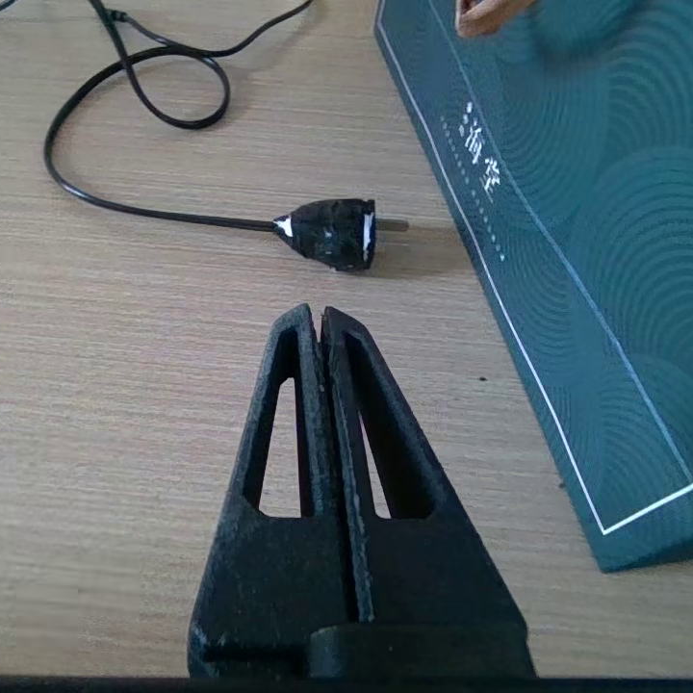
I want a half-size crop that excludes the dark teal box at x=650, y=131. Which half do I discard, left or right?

right

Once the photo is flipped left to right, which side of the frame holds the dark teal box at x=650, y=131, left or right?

left

